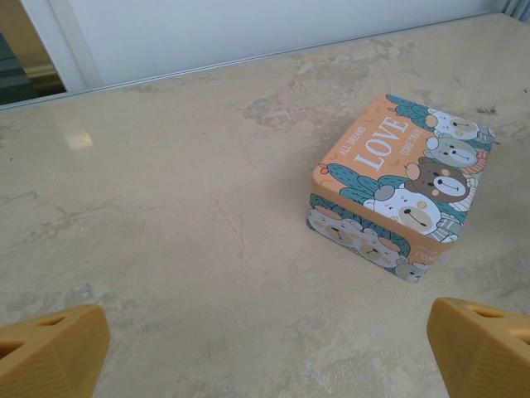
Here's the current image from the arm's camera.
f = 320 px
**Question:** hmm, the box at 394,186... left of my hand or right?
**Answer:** right

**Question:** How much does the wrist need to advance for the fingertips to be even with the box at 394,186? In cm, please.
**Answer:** 19.1 cm

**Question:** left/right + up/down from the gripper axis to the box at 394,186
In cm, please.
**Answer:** 11.5 cm to the right, 4.4 cm down

